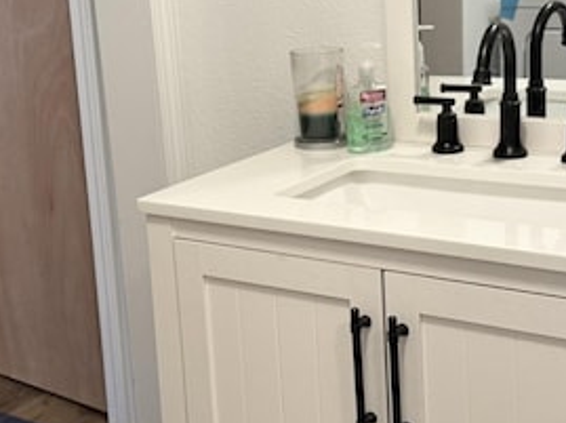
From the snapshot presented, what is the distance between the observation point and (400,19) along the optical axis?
1.86 meters

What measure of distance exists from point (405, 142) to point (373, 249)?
0.46m

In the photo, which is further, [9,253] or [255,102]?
[9,253]

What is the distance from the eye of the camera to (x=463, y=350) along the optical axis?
1.45 m

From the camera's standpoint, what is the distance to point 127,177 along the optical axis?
216 cm

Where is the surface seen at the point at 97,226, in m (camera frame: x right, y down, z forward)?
(-0.36, 0.03, 2.36)

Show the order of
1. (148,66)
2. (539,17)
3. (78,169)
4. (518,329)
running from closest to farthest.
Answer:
(518,329), (539,17), (148,66), (78,169)

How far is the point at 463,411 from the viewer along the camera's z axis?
1467 millimetres

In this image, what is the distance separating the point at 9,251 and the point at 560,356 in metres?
1.63

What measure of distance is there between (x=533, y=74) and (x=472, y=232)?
1.37ft

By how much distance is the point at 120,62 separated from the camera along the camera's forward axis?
82.5 inches

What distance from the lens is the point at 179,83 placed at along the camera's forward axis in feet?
6.81

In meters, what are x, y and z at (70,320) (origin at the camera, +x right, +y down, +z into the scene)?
(-0.47, 0.24, 2.64)

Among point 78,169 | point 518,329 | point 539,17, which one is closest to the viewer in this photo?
point 518,329

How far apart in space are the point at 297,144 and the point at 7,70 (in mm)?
897

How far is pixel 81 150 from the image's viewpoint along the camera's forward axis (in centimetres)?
247

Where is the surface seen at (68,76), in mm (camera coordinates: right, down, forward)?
(-439, -276, 2443)

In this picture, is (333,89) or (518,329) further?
(333,89)

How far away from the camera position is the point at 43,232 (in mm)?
2623

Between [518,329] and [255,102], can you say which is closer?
[518,329]

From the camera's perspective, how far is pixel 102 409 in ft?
8.59

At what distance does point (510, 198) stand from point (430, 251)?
30 cm

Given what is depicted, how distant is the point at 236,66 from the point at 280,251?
0.60 meters
